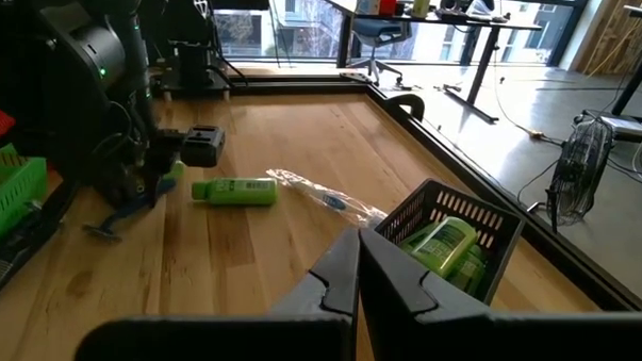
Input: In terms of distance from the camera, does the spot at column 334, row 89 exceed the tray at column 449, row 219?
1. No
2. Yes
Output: 2. Yes
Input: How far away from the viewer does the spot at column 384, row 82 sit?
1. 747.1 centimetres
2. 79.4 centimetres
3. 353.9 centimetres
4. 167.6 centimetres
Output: 3. 353.9 centimetres
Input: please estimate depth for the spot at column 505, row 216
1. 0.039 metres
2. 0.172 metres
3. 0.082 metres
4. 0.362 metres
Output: 4. 0.362 metres
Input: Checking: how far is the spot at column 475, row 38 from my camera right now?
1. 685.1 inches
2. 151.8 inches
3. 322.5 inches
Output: 2. 151.8 inches
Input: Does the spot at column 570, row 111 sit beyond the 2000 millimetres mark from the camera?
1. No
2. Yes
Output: 2. Yes
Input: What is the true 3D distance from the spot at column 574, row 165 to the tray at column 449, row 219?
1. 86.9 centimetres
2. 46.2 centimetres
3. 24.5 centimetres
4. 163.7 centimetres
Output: 4. 163.7 centimetres
